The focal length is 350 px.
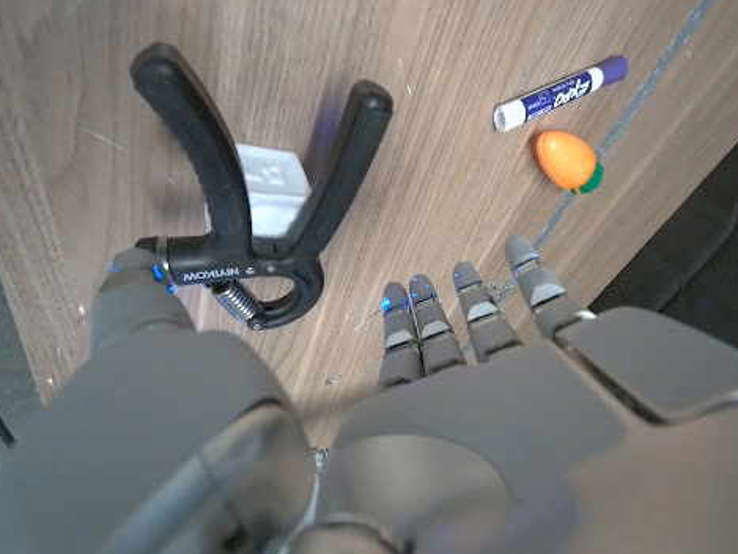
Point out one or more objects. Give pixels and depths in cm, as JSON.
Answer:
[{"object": "marker", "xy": [559, 92], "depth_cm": 26.7}, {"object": "grip strengthener", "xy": [222, 166], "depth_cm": 15.6}]

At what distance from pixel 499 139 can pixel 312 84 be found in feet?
0.540

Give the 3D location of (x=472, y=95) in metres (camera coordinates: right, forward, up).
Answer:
(0.079, 0.261, 0.125)

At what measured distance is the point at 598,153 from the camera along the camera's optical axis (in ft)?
1.152

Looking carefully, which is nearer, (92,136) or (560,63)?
(92,136)

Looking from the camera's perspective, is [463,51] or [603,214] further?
[603,214]

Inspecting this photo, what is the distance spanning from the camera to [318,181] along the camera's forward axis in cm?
19.0

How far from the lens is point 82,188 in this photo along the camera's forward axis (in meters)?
0.215

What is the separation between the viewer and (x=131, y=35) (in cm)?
18.0

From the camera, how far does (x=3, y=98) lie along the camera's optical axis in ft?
0.592

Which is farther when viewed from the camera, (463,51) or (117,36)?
(463,51)

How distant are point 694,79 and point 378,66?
345 millimetres

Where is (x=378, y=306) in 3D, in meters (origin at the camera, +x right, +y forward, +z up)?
(0.012, 0.384, -0.030)

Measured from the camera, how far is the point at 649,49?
0.290m

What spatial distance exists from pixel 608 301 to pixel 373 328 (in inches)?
17.50

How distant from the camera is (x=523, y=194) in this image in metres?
0.351

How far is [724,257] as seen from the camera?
1.442 feet

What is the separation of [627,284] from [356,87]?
1.928 feet
